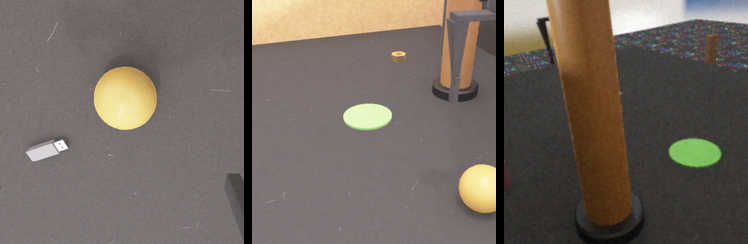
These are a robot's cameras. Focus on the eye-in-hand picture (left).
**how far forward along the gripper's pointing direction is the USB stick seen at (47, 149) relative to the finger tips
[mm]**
136 millimetres

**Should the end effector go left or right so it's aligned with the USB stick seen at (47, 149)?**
left

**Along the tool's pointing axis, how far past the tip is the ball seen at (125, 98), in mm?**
89 millimetres

